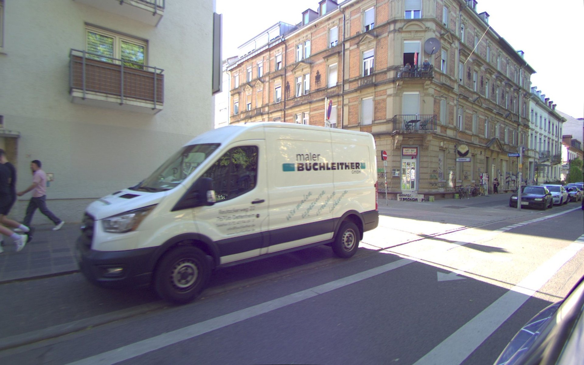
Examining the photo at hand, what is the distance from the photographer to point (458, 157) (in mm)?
23787

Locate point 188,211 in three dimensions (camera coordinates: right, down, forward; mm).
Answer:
(-1263, 394, 3841)

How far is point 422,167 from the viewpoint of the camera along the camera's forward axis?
2134 centimetres

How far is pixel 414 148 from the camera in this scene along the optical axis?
866 inches

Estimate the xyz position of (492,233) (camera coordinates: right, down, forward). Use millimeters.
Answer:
(5839, 1503, 8623)

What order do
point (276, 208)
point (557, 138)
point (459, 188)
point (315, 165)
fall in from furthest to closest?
1. point (557, 138)
2. point (459, 188)
3. point (315, 165)
4. point (276, 208)

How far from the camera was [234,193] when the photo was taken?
418 cm

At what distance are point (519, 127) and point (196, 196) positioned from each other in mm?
43230

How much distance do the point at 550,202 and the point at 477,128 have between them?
11245 mm

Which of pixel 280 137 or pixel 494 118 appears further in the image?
pixel 494 118

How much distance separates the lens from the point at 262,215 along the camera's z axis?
457 centimetres

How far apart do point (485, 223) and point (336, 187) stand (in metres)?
7.91

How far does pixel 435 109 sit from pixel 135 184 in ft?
71.2

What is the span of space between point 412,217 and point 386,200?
8.36m

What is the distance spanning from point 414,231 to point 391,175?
528 inches

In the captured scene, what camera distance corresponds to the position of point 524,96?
36.4 metres

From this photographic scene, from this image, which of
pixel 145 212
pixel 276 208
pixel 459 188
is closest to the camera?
pixel 145 212

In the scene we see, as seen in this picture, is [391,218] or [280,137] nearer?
[280,137]

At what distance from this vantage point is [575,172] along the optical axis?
5724 cm

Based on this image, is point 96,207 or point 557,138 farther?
point 557,138

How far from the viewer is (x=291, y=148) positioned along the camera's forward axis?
4.96 meters

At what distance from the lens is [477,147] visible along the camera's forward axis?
89.1 feet

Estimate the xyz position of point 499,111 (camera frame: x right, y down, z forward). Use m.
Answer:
(21.47, -6.58, 30.71)
